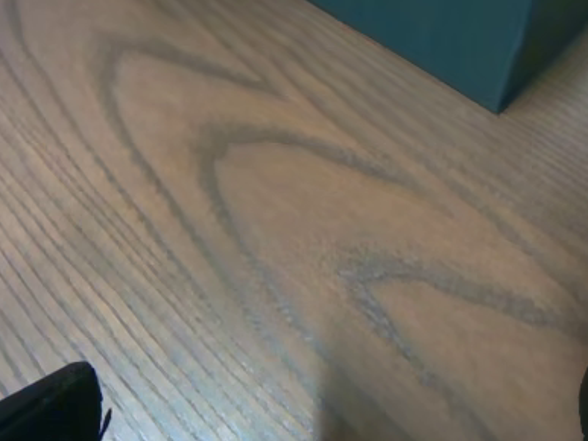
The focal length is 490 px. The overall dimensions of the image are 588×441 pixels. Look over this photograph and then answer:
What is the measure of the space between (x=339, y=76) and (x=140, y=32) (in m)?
0.120

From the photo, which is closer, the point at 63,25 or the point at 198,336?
the point at 198,336

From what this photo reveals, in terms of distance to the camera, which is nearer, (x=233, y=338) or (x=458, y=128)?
(x=233, y=338)

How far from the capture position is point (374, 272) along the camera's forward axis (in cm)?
19.7

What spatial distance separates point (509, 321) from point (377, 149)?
9.4 cm

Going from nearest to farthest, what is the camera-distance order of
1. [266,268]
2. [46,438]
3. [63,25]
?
[46,438]
[266,268]
[63,25]

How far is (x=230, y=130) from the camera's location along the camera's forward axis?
24.2 centimetres

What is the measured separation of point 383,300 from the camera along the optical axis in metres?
0.191

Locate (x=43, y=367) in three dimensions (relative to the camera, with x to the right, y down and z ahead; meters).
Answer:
(-0.096, 0.057, 0.197)

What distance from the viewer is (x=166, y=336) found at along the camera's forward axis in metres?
0.196

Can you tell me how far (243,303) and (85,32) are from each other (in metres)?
0.196

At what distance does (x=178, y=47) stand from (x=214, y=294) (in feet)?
0.485

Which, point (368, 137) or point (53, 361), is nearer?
point (53, 361)

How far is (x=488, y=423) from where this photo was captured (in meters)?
0.164

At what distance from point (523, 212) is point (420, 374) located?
8.2cm

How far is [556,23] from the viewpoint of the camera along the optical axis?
0.208 meters

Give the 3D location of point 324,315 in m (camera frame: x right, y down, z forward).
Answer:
(0.012, 0.037, 0.191)

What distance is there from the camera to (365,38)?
0.856 feet

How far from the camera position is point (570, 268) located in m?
0.186

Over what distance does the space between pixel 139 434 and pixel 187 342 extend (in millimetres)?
35

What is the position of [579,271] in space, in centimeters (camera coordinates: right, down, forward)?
(11.2, 2.0, 18.5)

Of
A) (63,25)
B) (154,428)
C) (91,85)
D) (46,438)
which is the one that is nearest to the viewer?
(46,438)

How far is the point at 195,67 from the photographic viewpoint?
267 mm
